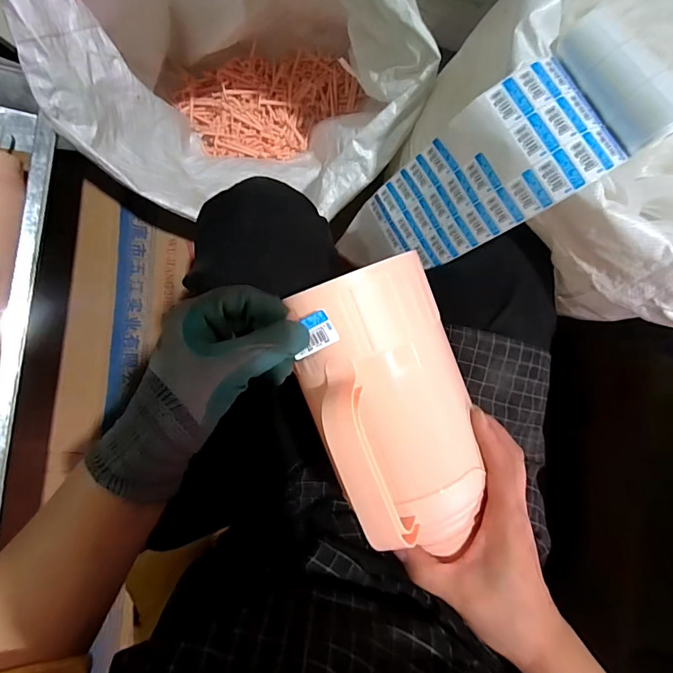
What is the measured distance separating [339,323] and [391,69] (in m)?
0.52

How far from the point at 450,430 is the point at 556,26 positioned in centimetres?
35.3

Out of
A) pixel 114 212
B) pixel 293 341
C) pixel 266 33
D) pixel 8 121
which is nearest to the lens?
pixel 293 341

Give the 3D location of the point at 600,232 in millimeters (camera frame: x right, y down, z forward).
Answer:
(217, -87, 342)

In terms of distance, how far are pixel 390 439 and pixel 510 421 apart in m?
0.17

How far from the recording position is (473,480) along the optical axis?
336 mm

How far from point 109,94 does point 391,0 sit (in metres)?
0.45

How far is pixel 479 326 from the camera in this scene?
43.3 centimetres

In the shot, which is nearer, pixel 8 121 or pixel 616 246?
pixel 616 246

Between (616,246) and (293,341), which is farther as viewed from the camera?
(616,246)

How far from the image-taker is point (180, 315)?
0.28m

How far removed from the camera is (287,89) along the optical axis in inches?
37.93

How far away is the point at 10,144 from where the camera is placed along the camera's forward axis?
72.5cm

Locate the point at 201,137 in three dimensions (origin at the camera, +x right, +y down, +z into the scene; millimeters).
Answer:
(-315, -468, 953)

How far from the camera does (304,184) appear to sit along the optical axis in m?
0.88

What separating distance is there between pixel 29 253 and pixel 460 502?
2.147 feet

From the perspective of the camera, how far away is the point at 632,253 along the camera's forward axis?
33.6 cm

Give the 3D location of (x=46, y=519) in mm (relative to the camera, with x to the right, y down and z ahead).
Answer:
(-183, 114, 283)

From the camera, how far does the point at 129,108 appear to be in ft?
2.25

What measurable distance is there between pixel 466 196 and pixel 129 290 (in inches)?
28.72

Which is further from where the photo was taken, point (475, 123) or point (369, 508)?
point (475, 123)

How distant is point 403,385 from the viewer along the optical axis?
1.099ft

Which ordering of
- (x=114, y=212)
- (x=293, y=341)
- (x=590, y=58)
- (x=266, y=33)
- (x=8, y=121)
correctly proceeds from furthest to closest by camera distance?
(x=266, y=33) → (x=114, y=212) → (x=8, y=121) → (x=590, y=58) → (x=293, y=341)
